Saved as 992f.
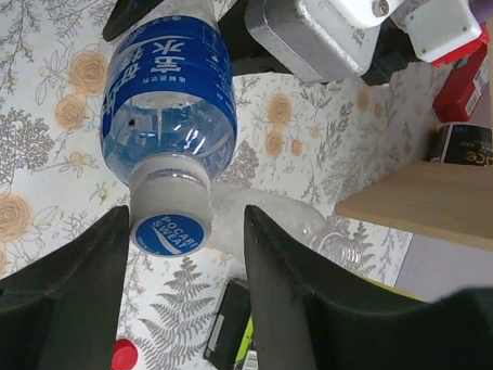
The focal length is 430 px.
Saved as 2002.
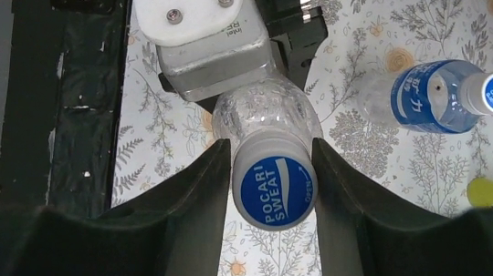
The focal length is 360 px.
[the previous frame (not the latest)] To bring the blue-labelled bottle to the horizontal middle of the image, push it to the right.
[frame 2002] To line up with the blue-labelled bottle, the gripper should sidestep right.
